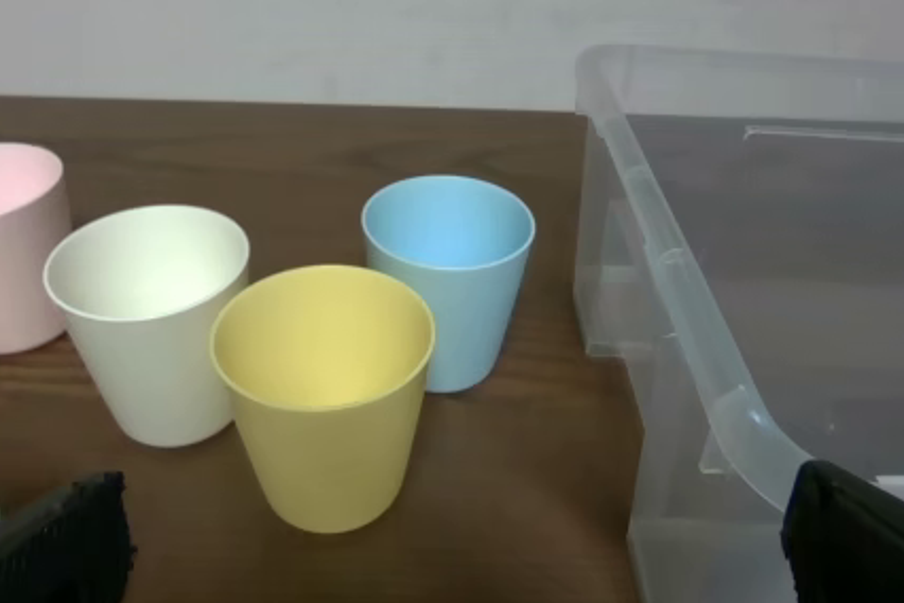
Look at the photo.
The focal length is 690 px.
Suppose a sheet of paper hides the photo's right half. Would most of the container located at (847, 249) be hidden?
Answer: yes
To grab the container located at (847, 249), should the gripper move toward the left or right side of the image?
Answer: right
